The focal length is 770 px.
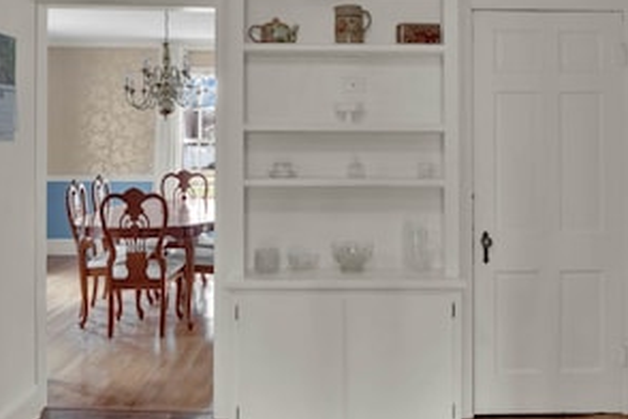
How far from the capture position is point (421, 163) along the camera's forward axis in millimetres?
3855

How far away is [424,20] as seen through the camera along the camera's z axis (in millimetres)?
3825

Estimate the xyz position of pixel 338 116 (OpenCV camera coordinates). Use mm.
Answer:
(127, -470, 3814)

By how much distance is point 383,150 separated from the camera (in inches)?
152

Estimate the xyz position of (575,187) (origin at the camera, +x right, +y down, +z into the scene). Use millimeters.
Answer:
(1348, -118, 3869)

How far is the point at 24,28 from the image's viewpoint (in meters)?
3.78

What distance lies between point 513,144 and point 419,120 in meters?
0.50

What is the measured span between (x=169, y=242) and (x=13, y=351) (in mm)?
2120

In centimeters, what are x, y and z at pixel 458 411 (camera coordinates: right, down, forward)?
(68, 94, 363)

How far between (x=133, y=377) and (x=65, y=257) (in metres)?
4.62

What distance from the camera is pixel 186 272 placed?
5692 mm

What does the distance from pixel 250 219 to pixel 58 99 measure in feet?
18.6

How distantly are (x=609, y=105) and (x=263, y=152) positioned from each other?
179 centimetres

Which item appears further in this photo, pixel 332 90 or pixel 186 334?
pixel 186 334

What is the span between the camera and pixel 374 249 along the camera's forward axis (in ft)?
12.7

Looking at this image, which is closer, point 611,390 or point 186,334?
point 611,390

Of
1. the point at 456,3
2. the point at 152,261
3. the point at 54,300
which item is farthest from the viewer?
the point at 54,300

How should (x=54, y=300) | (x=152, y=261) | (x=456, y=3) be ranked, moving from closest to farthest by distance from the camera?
(x=456, y=3)
(x=152, y=261)
(x=54, y=300)

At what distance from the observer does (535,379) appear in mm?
3950

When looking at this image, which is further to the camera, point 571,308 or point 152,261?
point 152,261

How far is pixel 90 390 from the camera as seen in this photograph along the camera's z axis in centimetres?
440

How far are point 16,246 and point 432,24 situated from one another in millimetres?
2280

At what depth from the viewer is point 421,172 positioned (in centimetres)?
384
